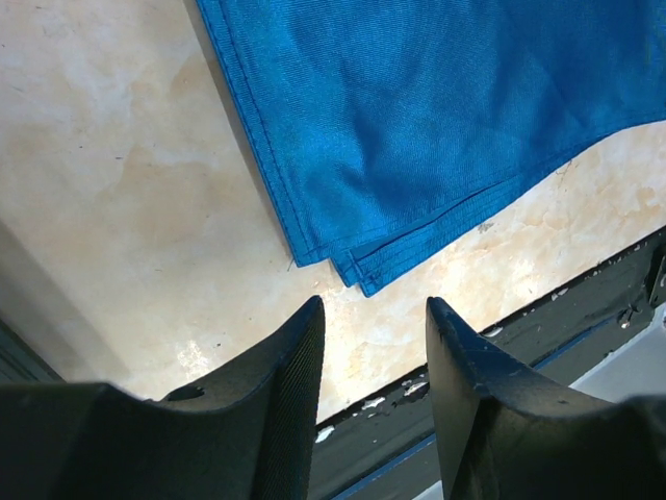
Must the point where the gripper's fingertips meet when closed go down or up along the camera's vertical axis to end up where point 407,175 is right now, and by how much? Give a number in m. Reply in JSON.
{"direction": "up", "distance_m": 0.051}

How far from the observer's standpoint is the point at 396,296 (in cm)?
22.6

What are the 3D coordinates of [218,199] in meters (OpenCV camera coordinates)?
(-0.039, -0.017, 0.160)

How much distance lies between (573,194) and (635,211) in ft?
0.298

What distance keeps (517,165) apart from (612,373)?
0.315 m

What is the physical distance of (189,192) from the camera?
15.4 cm

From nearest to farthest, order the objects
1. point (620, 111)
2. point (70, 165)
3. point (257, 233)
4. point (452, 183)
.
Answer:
point (70, 165)
point (257, 233)
point (452, 183)
point (620, 111)

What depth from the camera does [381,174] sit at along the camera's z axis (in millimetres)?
185

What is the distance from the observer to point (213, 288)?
0.174m

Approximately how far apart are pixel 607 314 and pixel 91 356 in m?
0.368

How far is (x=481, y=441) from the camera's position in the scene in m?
0.066

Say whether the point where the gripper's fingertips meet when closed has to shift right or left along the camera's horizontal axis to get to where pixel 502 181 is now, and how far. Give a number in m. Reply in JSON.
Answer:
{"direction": "right", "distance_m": 0.071}

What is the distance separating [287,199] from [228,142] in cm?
2.9

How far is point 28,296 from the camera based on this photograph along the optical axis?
0.476 feet

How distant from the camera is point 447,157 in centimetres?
19.7

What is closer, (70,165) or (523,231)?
(70,165)

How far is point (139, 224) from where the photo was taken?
0.151 metres

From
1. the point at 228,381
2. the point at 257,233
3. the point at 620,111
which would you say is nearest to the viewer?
the point at 228,381

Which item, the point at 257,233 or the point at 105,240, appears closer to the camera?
the point at 105,240

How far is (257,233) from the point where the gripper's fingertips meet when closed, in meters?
0.055

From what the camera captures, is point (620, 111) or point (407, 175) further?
point (620, 111)

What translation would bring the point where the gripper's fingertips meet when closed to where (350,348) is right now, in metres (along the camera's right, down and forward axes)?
(-0.005, 0.030, 0.078)

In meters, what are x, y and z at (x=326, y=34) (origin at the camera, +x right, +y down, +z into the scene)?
(-0.002, -0.072, 0.151)

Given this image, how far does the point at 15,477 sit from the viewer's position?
32mm

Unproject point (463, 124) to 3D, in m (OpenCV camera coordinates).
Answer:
(0.058, -0.055, 0.194)

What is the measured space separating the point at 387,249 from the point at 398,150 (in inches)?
1.80
